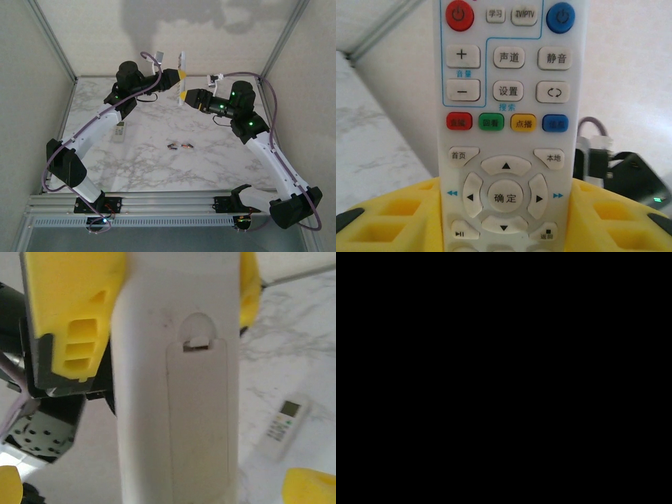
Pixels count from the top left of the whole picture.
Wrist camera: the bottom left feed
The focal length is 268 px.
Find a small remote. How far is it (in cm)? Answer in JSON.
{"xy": [282, 427], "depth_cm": 50.7}
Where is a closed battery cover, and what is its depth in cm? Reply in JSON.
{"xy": [200, 422], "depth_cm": 9.4}
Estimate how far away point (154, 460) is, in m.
0.090
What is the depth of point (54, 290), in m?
0.075
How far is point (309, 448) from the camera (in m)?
0.458
